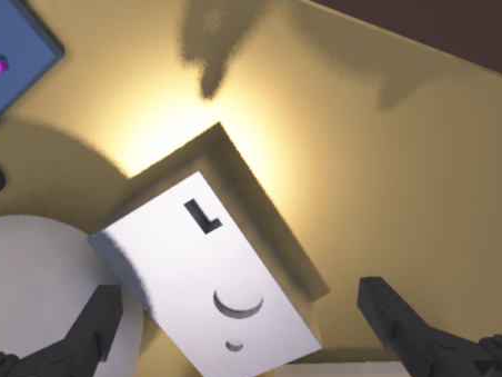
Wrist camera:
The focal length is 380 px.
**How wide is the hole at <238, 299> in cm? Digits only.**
3.1

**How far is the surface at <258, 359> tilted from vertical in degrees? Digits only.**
90

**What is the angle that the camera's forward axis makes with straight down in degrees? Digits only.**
21

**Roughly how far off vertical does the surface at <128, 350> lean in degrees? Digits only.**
4

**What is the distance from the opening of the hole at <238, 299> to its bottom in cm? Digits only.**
0.6

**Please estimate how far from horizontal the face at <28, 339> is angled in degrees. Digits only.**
88

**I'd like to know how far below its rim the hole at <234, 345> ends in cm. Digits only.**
0.4

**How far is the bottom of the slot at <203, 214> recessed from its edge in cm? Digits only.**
1.1

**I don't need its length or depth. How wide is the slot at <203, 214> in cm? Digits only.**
1.2

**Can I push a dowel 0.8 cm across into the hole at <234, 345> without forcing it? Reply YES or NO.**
YES.

